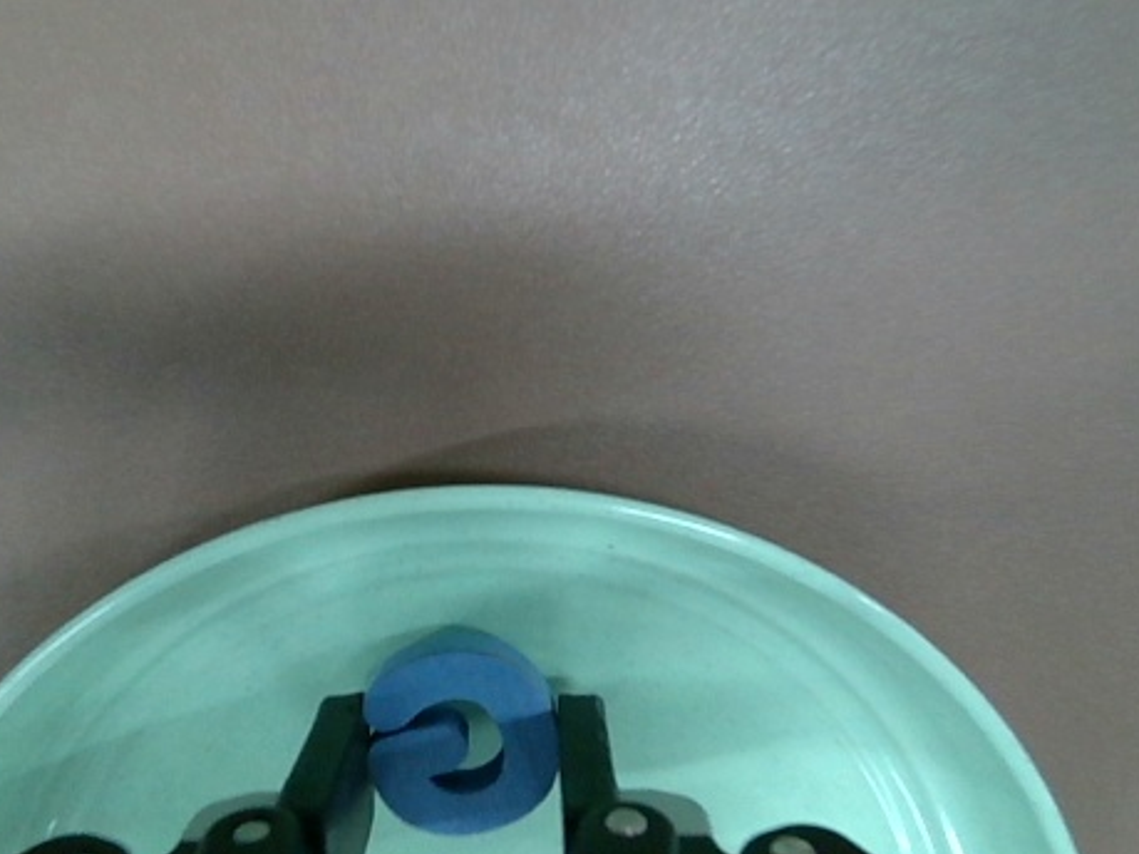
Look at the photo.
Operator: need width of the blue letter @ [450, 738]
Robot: To fit around the blue letter @ [450, 738], the fingers should spread 0.028 metres.
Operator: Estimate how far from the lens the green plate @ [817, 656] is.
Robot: The image puts the green plate @ [817, 656] at a depth of 0.160 metres.
